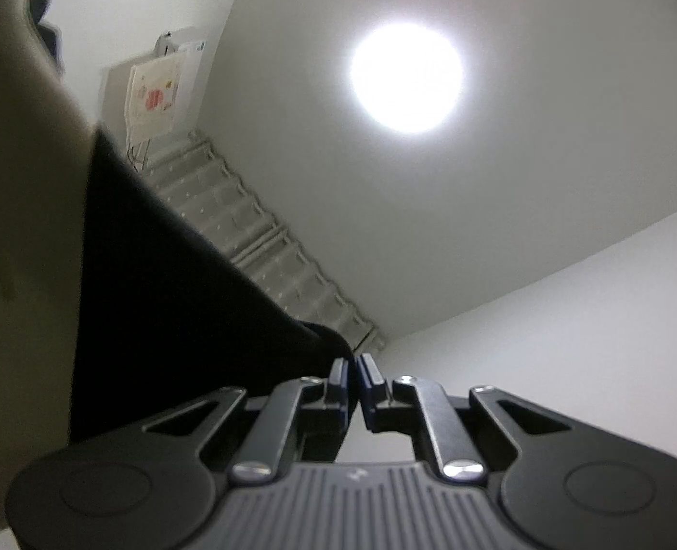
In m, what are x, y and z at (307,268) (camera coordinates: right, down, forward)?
(-0.284, -0.055, 3.267)

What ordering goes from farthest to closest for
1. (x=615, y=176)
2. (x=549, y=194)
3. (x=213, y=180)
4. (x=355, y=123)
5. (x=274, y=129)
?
1. (x=213, y=180)
2. (x=274, y=129)
3. (x=355, y=123)
4. (x=549, y=194)
5. (x=615, y=176)

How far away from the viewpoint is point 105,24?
1.389 meters

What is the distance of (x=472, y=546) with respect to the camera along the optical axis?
1.44 inches

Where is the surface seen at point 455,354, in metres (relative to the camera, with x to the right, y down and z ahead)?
(0.736, 0.499, 2.136)

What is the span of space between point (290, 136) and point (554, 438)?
2818mm

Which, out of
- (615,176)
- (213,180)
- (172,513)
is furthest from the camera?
(213,180)

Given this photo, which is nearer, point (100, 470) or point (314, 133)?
point (100, 470)

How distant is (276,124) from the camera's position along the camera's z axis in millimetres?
2622

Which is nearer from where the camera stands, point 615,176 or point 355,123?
point 615,176

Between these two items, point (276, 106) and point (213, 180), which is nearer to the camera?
point (276, 106)

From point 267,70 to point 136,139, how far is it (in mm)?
1144

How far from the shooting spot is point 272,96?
2.483 meters

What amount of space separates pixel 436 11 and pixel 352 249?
1.913 metres

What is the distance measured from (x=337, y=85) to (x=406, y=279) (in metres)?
1.547

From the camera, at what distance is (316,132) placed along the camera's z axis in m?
2.475

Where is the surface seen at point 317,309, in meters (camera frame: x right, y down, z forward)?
(-0.191, 0.304, 3.167)

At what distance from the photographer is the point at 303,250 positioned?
328.1 centimetres

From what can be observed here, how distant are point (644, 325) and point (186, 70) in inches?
124.54

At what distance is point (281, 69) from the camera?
90.55 inches

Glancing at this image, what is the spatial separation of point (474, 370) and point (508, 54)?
1733mm

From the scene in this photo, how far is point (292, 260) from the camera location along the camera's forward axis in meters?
3.223

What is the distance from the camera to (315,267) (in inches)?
130.25
